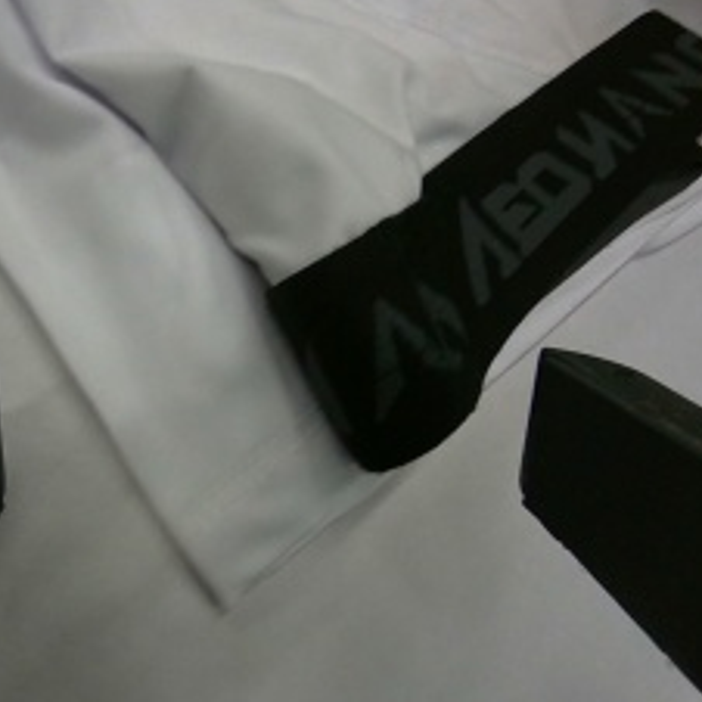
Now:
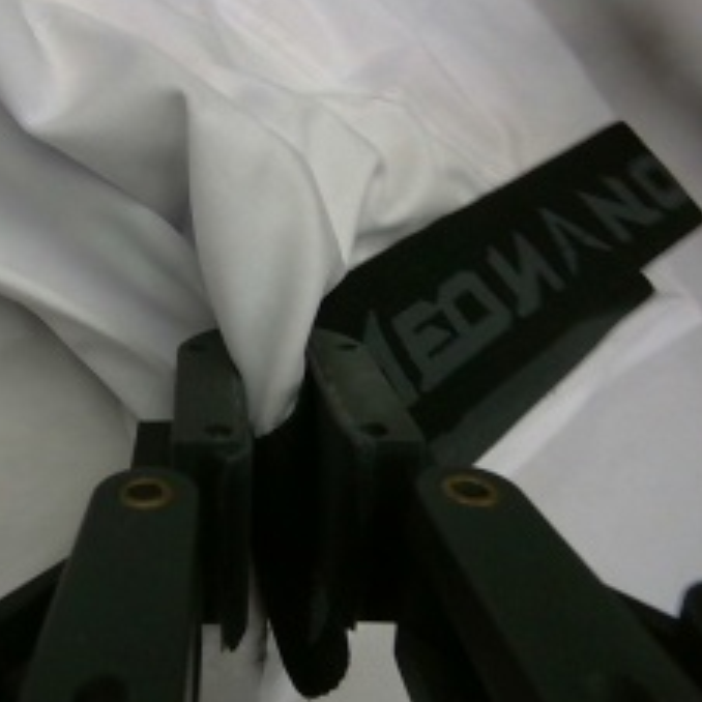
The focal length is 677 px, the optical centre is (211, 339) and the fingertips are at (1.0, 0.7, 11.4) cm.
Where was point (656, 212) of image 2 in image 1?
out of view
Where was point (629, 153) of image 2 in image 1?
[671, 32]
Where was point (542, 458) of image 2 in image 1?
[623, 296]
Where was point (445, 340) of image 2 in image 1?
[533, 213]
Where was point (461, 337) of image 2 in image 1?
[546, 208]
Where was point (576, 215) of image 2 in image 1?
[633, 89]
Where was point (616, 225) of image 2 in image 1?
[672, 92]
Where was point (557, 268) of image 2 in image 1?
[626, 134]
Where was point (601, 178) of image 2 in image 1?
[650, 55]
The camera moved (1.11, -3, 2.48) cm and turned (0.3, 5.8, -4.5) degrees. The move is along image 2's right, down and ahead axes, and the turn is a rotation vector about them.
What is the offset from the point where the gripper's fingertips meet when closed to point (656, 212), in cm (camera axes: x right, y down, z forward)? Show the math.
In image 1: out of view, so can't triangulate
Depth: about 16.3 cm
Right of the camera = (x - centre x) * depth / focal length = (656 - 211) * 16.3 / 677 = 10.7 cm
Down from the camera = (y - centre y) * depth / focal length = (212 - 339) * 16.3 / 677 = -3.1 cm
From the fingertips = (right, down, depth) - fingertips = (10.7, -3.1, 16.3) - (1.0, 0.7, 11.4) = (9.7, -3.8, 4.9) cm
Is that point where the fingertips would close? no
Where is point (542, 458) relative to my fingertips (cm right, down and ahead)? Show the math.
In image 1: (623, 296)
Lens distortion: small
With the camera's turn undone = (623, 296) rotated by (-0.3, -5.8, 4.5) degrees = (536, 330)
Parallax in y = 330 - 458 = -128 px
Pixels from centre = 330 - 339 = -9 px
Depth = (focal length * move down - pixels from centre * move ahead) / parallax = (677 * (-3) - (-9) * 2.48) / (-128) = (-2031 - (-22.32)) / (-128) = -2008.68 / (-128) = 15.7 cm
Right of the camera = (x - centre x) * depth / focal length = (542 - 211) * 15.7 / 677 = 7.7 cm
Down from the camera = (y - centre y) * depth / focal length = (458 - 339) * 15.7 / 677 = 2.8 cm
From the fingertips = (right, down, depth) - fingertips = (7.7, 2.8, 15.7) - (1.0, 0.7, 11.4) = (6.7, 2.1, 4.3) cm
Is that point where the fingertips would close? no
